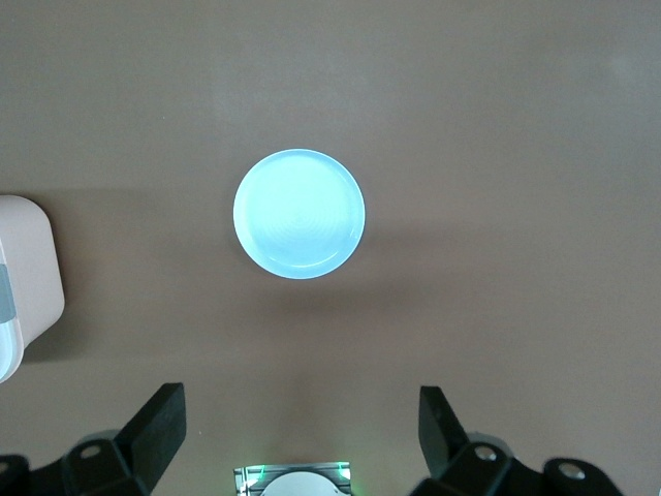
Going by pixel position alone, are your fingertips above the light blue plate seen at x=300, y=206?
Nope.
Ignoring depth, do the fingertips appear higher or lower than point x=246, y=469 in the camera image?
Higher.
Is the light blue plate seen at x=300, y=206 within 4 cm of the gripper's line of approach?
Nope.
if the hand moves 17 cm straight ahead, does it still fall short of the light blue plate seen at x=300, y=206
Yep.
